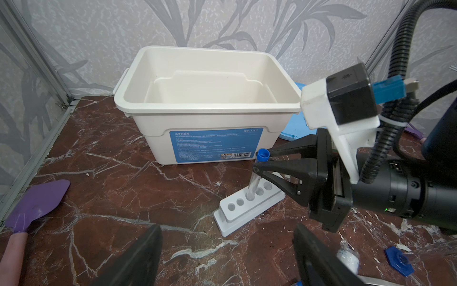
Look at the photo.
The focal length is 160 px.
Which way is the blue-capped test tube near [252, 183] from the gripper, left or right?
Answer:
right
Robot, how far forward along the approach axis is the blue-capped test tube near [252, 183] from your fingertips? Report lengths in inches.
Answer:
around 5.7in
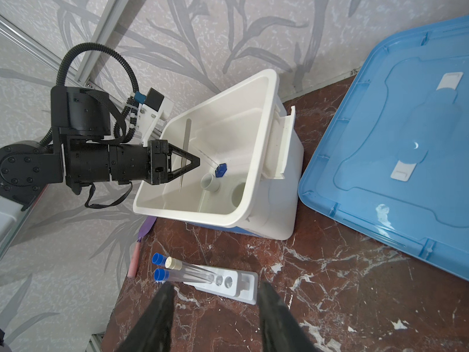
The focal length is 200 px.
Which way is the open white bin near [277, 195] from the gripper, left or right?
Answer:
right
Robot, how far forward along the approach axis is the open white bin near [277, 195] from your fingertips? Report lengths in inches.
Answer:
around 7.5in
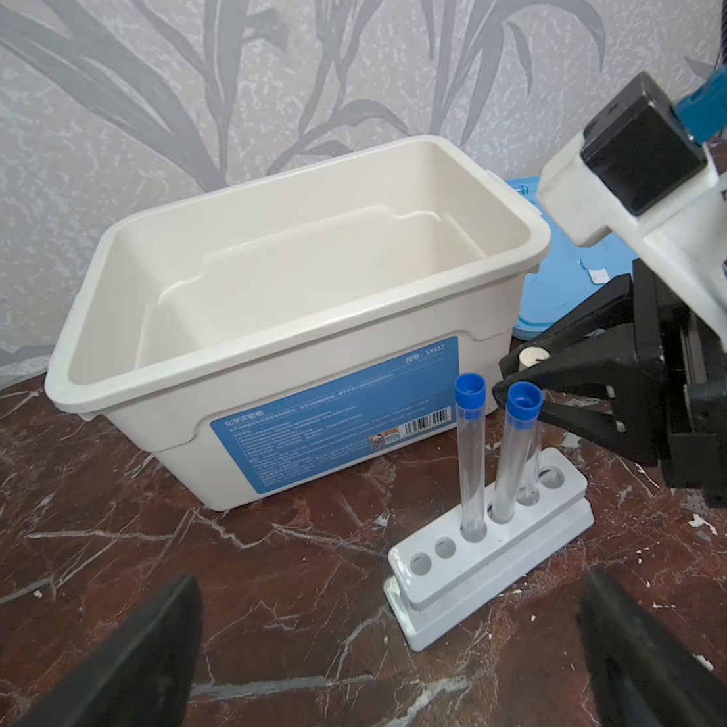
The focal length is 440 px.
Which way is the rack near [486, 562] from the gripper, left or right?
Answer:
right
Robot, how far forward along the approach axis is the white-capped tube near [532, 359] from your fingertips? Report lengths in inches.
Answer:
around 5.5in
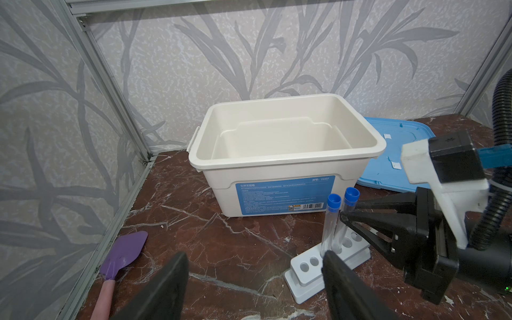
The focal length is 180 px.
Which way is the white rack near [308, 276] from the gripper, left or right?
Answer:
right
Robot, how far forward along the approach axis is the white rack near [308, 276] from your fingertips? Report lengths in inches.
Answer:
around 4.1in
